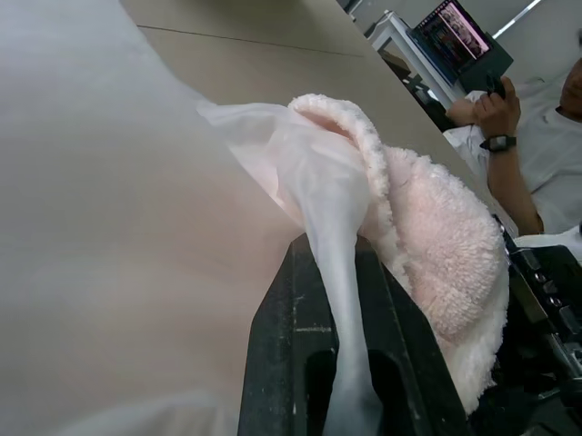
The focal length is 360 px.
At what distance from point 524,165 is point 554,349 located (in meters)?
0.920

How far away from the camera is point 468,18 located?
43.98 inches

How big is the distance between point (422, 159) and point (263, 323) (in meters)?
0.073

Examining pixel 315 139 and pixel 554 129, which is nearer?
pixel 315 139

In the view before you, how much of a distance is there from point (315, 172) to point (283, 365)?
0.162 feet

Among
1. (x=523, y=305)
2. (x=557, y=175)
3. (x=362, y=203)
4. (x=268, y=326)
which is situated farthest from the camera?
(x=557, y=175)

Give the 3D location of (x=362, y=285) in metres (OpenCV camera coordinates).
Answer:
(0.013, 0.012, 0.067)

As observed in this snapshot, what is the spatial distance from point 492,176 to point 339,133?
0.891 metres

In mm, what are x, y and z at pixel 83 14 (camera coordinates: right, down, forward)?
(-91, -89, 153)

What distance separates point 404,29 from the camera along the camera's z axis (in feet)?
3.668

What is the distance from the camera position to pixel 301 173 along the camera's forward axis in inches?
3.61

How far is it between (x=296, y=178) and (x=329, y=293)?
0.120ft

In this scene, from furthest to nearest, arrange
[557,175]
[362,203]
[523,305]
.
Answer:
1. [557,175]
2. [523,305]
3. [362,203]

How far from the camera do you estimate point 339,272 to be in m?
0.066

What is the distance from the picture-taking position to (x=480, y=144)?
0.865m

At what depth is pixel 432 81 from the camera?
1.093m

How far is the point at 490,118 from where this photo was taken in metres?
0.822

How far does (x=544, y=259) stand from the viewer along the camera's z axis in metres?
0.129

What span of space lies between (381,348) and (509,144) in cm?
93.1

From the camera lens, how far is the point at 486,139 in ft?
2.791

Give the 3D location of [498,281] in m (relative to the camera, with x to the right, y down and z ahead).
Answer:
(0.054, 0.016, 0.093)
